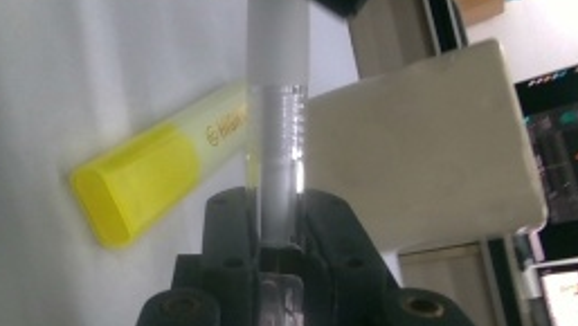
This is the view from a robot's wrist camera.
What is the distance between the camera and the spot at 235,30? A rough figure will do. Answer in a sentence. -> I'd say 10 inches.
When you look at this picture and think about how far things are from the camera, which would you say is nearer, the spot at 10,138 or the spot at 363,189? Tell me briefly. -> Going with the spot at 10,138.
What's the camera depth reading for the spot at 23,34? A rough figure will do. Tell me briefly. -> Depth: 5 inches.
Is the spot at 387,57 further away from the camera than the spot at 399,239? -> Yep.
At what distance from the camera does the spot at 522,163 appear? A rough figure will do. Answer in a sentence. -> The camera is 8 inches from the spot at 522,163.
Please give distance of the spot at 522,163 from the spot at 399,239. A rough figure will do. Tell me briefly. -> Looks like 2 inches.
